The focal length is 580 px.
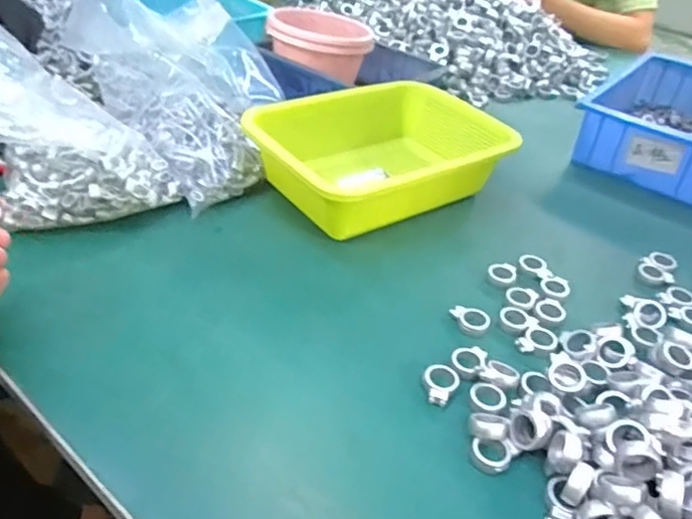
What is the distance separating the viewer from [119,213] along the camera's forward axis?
55.7 centimetres

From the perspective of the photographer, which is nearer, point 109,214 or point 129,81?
point 109,214

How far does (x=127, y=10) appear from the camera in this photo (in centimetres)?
59.5

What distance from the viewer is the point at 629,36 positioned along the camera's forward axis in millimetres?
1128

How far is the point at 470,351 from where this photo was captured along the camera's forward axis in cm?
45.6

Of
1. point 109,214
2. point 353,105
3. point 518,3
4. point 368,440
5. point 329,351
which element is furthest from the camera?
point 518,3

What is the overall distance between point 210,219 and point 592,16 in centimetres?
91.5

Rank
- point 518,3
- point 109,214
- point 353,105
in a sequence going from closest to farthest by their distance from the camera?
1. point 109,214
2. point 353,105
3. point 518,3

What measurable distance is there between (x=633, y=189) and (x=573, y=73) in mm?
327

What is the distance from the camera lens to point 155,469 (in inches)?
14.41

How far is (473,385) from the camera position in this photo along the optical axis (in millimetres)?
429

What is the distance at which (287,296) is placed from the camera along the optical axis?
48.4 cm

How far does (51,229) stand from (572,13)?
1009mm

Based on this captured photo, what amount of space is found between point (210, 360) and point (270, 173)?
0.875ft

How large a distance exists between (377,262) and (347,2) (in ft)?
2.195

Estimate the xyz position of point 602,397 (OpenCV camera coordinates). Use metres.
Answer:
(0.186, 0.100, 0.420)

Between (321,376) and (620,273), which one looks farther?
(620,273)

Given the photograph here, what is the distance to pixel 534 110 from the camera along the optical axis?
2.941 feet

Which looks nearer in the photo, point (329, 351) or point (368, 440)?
point (368, 440)

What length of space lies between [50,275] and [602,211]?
58.5cm

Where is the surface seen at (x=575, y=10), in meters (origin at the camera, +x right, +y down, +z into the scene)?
(0.439, -0.475, 1.106)

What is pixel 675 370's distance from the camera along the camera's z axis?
17.79 inches

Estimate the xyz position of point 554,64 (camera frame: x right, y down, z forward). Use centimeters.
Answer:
(34.6, -32.2, 96.0)
